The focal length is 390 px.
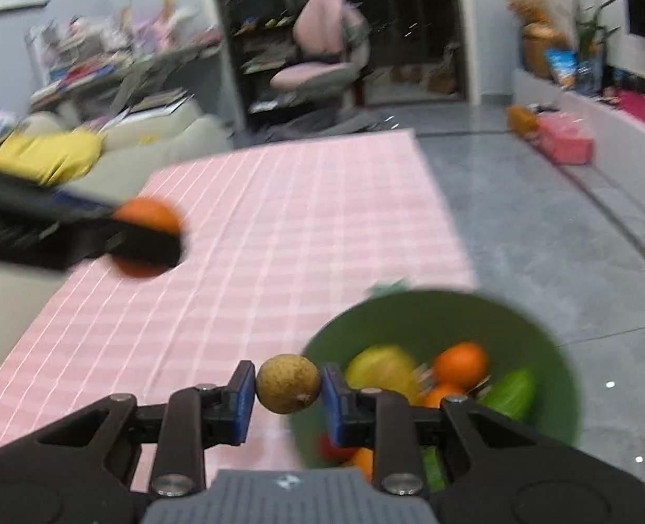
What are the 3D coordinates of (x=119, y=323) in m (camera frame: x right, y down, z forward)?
(-0.262, 0.079, 0.457)

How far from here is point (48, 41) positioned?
1495 mm

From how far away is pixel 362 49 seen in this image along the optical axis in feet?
6.531

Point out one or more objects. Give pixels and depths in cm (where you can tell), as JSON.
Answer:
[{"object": "small round brownish-yellow fruit", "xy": [288, 383], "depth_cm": 12.8}, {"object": "green bowl", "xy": [447, 325], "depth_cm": 30.8}, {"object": "yellow-green pear", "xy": [381, 369], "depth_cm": 26.9}, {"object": "cucumber", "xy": [509, 393], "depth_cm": 23.8}, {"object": "beige sofa", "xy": [128, 147]}]

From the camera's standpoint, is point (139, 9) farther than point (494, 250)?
Yes

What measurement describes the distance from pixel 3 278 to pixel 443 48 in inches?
156.83

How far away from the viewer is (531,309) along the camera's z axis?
0.925 m

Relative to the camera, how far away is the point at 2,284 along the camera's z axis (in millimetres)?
611

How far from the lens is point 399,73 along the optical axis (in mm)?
3621

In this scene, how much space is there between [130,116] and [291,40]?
1473 millimetres

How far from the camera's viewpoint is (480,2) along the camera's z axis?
215.7cm

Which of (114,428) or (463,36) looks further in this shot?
(463,36)

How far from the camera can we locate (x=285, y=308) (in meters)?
0.441

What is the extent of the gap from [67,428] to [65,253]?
0.175 ft

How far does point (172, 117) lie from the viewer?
1367 millimetres

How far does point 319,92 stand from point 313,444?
2.103 m

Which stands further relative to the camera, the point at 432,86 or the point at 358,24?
the point at 432,86

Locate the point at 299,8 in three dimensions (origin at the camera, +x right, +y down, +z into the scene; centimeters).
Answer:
(-12.3, -179.7, 236.3)
